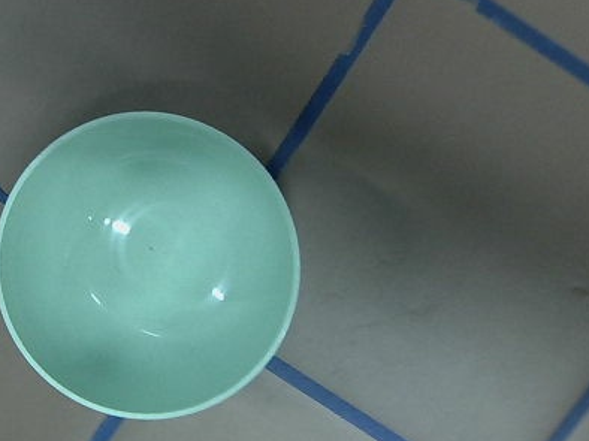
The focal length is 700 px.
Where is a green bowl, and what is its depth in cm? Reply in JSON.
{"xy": [148, 263], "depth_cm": 38.3}
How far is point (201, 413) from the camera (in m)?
0.41
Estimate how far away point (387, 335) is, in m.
0.40
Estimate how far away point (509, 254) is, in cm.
38.6
